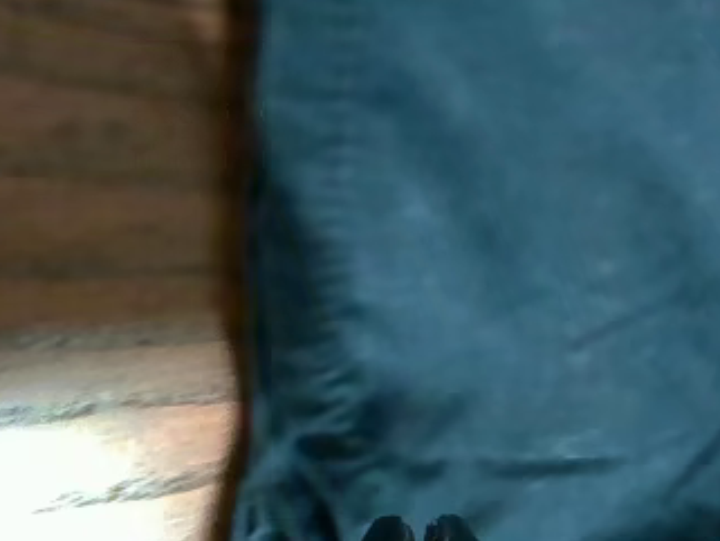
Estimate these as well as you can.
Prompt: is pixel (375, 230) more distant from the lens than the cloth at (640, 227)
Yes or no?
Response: no

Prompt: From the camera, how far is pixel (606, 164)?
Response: 16.2 cm

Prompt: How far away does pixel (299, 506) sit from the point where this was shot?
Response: 12.8 cm

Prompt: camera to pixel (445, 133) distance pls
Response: 13.0 cm

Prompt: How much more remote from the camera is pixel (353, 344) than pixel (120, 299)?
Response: 2.3 cm

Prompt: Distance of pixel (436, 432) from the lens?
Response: 14.5 cm

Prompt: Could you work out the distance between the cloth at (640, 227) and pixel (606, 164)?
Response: 2.2 cm

